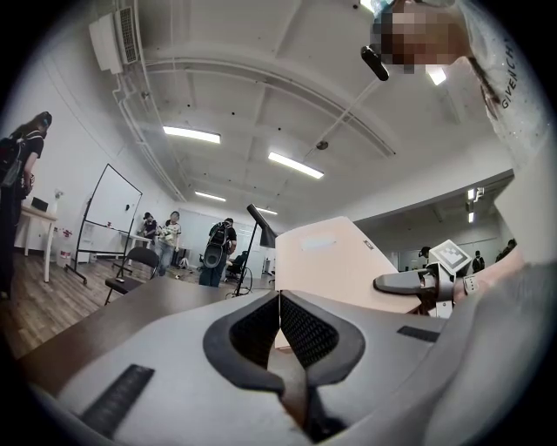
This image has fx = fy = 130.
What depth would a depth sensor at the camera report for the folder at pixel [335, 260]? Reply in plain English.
Roughly 29 cm.
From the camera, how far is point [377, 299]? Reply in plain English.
Approximately 18 cm.
